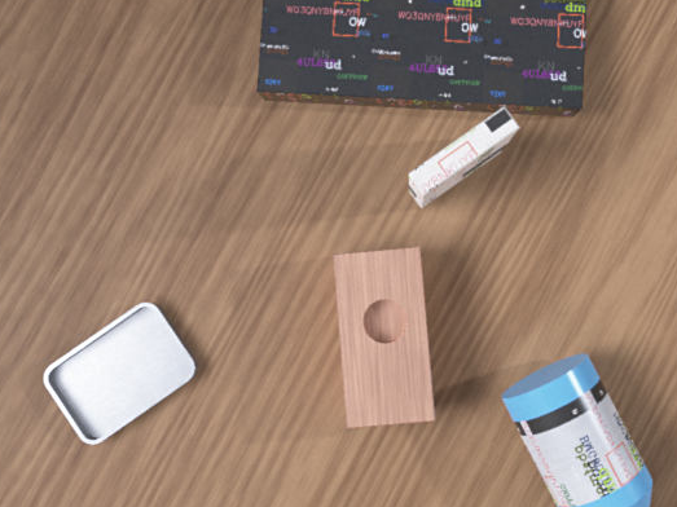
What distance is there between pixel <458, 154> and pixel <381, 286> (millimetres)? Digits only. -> 102
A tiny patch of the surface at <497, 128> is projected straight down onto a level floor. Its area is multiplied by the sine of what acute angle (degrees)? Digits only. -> 90
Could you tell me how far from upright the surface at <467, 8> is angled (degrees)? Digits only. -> 90
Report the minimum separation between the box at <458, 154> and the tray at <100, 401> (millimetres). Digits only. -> 171
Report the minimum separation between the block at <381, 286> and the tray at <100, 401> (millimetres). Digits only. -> 94
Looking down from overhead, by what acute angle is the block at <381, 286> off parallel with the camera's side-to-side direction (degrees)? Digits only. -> 85
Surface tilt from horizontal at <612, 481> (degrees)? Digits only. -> 10
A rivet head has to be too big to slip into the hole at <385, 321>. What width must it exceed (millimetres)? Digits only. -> 26
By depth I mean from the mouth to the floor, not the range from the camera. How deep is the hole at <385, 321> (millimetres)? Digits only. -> 11
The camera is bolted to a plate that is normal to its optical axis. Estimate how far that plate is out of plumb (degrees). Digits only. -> 85
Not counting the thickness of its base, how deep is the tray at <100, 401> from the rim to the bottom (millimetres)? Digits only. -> 9
